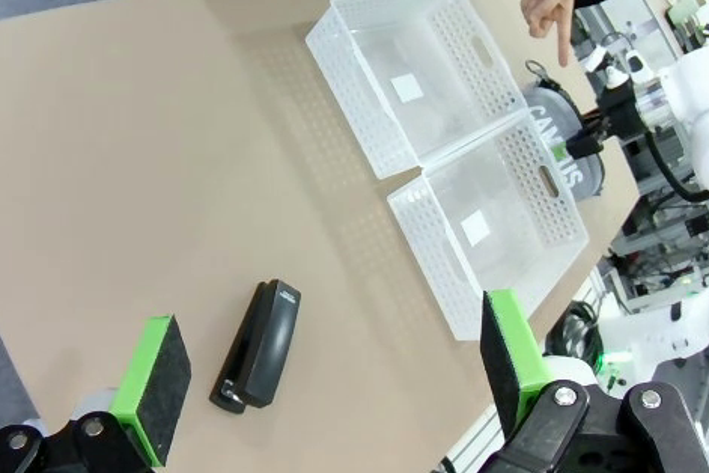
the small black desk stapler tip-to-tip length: 12.3 cm.
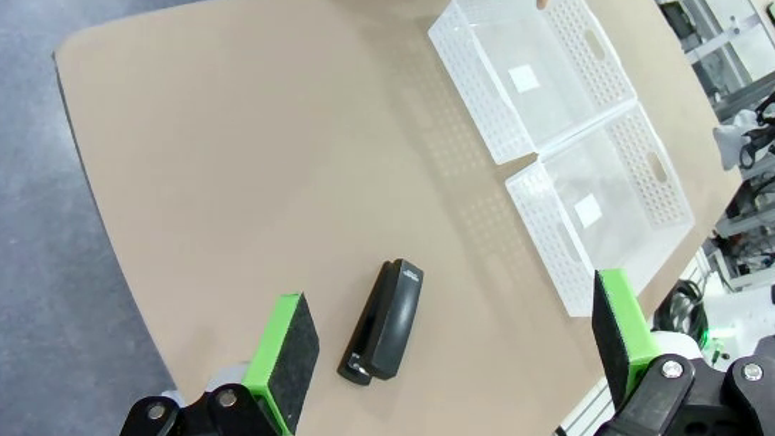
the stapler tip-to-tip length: 12.1 cm.
